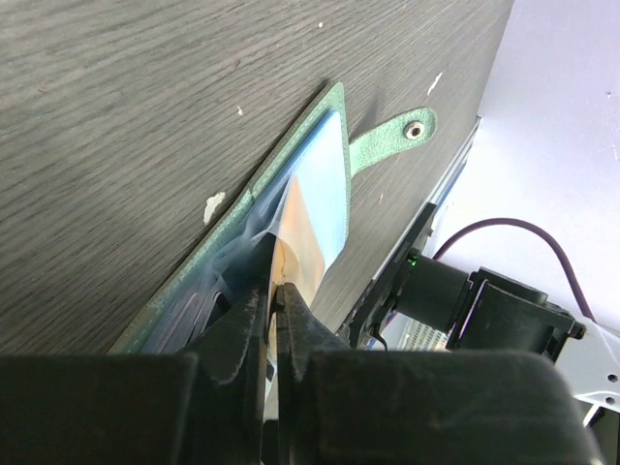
The depth of the spot at <117, 74> is 7 cm.
The depth of the spot at <596, 174> is 58 cm.
The depth of the spot at <509, 205> is 67 cm.
The depth of the spot at <415, 63> is 24 cm.
